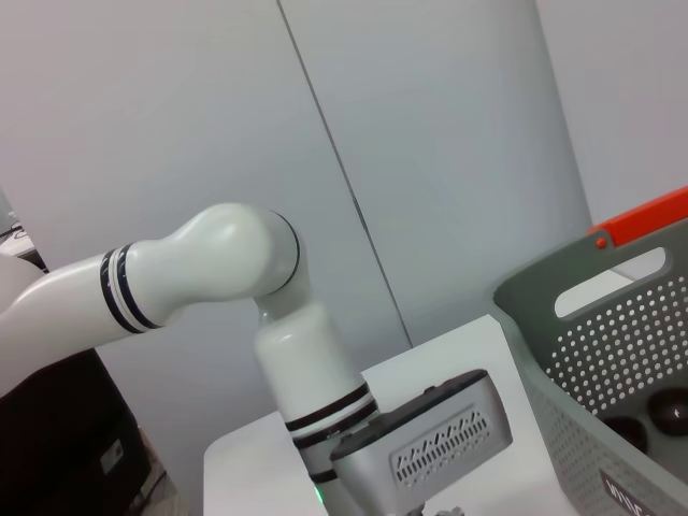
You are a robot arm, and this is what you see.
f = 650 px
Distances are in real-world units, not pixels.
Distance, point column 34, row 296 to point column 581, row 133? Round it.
~0.66m
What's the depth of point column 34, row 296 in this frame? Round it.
0.43m from the camera.
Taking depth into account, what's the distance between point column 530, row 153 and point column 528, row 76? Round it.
Around 0.10m.
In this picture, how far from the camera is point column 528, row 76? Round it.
Close to 0.82m.
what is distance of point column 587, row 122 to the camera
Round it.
Approximately 0.80m.
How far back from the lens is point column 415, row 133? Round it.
That's 0.83m.
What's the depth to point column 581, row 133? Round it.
About 0.82m.
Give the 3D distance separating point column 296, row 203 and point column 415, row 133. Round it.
They're about 0.18m apart.
